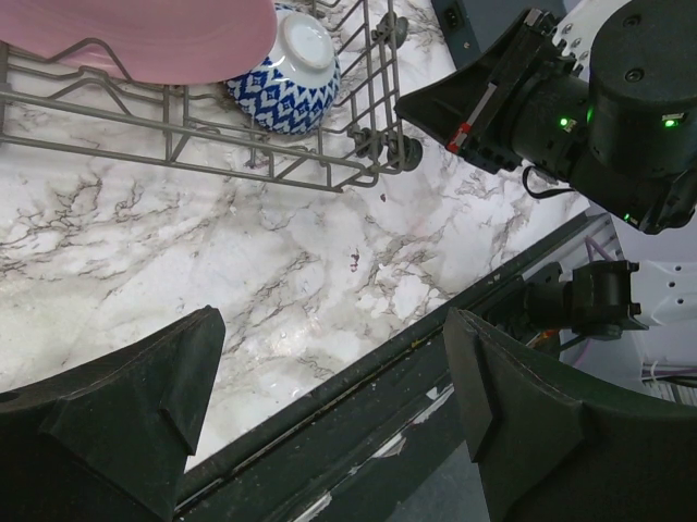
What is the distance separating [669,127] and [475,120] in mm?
123

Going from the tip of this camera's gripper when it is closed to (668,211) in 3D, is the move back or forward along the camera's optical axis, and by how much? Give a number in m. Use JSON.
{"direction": "forward", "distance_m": 0.086}

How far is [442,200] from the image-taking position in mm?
524

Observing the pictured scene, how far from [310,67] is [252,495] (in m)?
0.354

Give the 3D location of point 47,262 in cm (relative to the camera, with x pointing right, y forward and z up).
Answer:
(-20.6, 28.5, 0.3)

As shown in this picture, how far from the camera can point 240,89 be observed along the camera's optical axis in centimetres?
35.0

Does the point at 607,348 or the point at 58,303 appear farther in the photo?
the point at 607,348

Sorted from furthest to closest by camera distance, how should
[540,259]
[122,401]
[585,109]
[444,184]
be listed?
[540,259] > [444,184] > [585,109] > [122,401]

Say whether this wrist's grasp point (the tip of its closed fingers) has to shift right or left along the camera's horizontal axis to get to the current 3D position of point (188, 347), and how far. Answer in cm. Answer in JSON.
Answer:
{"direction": "left", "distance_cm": 3.9}

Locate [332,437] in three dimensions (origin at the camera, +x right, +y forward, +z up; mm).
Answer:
(-18, 394, -159)

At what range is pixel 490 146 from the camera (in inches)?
11.45

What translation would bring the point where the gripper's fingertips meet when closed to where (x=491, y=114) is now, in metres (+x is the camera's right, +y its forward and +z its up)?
(0.096, 0.123, 0.116)

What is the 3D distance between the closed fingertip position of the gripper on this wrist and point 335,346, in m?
0.266

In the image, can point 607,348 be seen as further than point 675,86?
Yes

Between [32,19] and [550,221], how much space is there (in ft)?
2.150

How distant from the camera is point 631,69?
17.1cm

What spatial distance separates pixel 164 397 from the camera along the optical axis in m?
0.105

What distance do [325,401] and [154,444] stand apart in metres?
0.310

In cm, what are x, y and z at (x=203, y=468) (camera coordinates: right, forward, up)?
(-11.5, 32.7, -15.6)

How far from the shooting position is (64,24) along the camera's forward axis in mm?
305

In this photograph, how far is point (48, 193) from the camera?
291 mm

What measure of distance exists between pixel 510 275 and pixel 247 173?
0.384 m

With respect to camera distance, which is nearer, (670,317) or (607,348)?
(670,317)

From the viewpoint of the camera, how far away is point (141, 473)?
9.4cm

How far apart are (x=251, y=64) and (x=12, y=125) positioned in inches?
6.61

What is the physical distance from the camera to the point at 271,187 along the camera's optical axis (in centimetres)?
39.1

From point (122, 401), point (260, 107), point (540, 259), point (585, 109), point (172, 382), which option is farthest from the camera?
point (540, 259)
